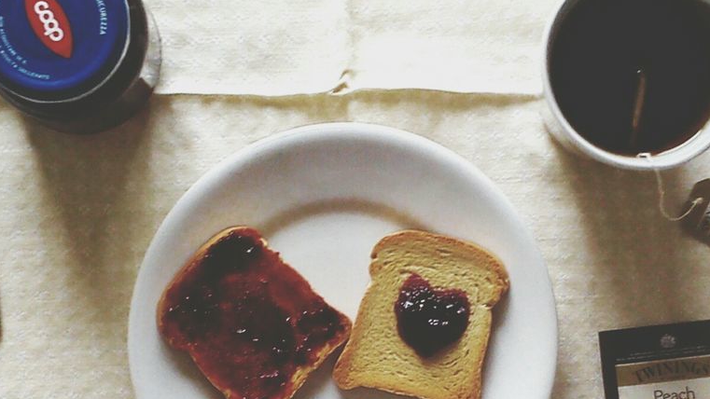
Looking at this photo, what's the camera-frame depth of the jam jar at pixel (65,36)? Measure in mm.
464
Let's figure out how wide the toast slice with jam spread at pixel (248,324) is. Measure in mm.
63
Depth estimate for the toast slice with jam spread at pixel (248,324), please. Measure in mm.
504
